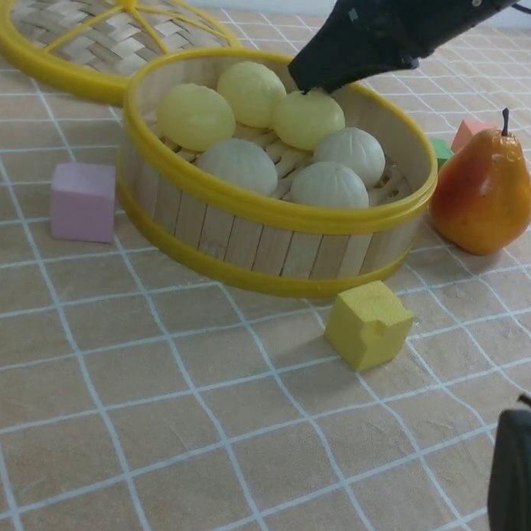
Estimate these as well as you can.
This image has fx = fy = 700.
If the yellow cube at 369,325 got shoved away from the pink cube at 83,202, would it move to the right from the camera's view?
Answer:
yes
Does hugging the left side of the frame give more or less clearance from the pink cube at 83,202 than hugging the right side?
Answer:
less
If the picture were mirrored top-to-bottom, would the yellow cube at 369,325 then sit nearer the top edge than the pink cube at 83,202?
Answer:
yes
If this photo were mirrored horizontally, which would appear on the right, the pear at 481,192 or the yellow cube at 369,325?
Answer:
the yellow cube
Cutting away the image from the top down, is the yellow cube at 369,325 gone before the pear at 481,192?
Answer:
no
